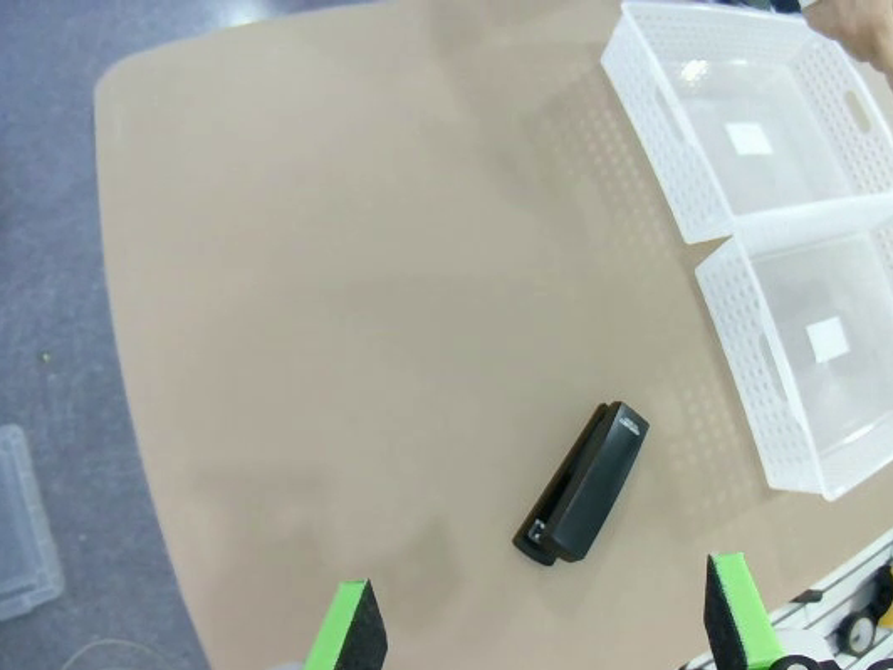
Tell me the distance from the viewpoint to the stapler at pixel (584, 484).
The range from the camera to the stapler at pixel (584, 484) is 0.377 m.
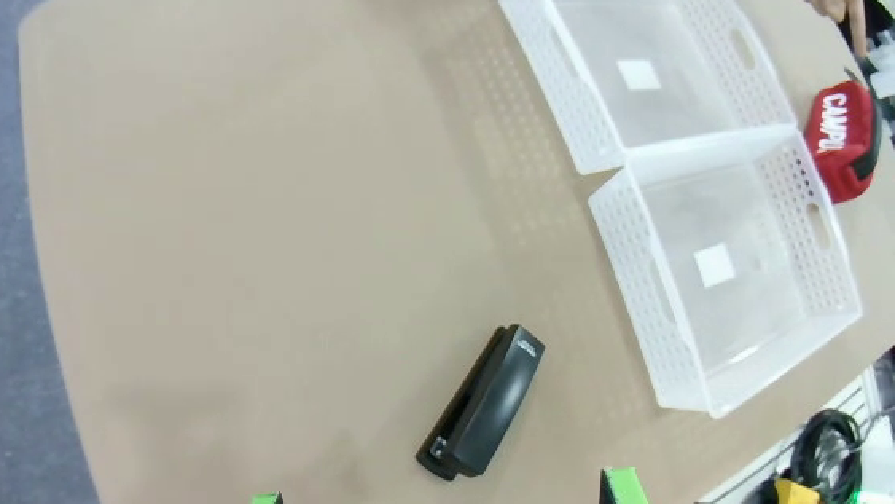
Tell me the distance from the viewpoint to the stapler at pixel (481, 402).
The range from the camera to the stapler at pixel (481, 402) is 0.378 m.
